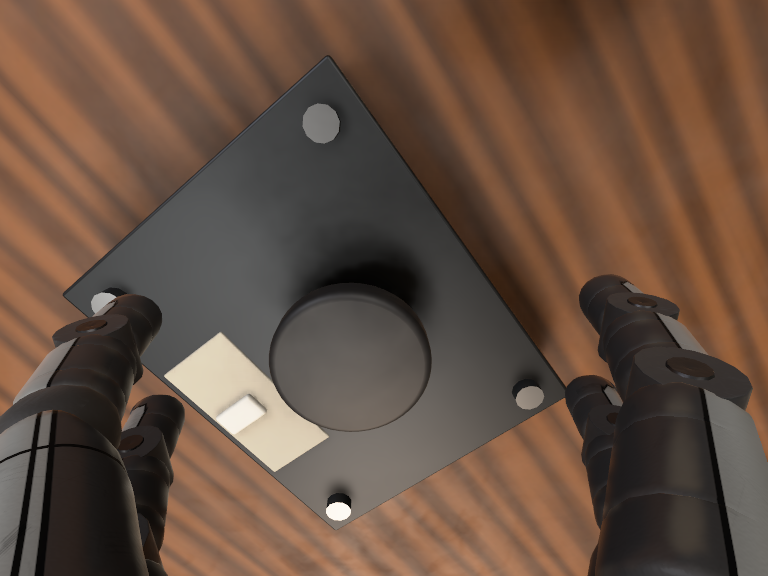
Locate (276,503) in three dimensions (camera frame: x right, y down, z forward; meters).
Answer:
(-0.086, 0.173, 0.321)

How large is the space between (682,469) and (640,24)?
24.1cm

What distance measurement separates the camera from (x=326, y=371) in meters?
0.184

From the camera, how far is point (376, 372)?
0.607ft

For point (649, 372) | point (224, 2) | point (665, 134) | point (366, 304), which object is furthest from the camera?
point (665, 134)

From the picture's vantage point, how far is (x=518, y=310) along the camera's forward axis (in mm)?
264

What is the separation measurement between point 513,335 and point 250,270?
5.65 inches

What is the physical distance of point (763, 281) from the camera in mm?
260

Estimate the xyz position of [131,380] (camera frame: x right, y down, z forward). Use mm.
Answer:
(-59, 22, 94)

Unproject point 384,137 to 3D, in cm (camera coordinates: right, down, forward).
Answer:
(0.0, -6.8, 18.1)

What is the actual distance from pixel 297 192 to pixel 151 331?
9.6 cm

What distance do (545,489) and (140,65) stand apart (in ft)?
1.293

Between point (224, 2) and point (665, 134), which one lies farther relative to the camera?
point (665, 134)

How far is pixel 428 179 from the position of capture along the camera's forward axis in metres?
0.232

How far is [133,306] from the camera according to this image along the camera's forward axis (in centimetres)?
11.6

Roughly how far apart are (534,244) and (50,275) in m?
0.300

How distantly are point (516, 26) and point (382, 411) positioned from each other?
8.09 inches

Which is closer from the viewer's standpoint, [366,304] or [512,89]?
[366,304]

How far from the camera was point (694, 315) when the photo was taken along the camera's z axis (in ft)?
0.878

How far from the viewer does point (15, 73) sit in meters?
0.208

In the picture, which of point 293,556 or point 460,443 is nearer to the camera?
point 460,443

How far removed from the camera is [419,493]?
1.052ft

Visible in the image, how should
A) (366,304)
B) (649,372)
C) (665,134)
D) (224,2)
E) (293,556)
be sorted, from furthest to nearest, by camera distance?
(293,556)
(665,134)
(224,2)
(366,304)
(649,372)
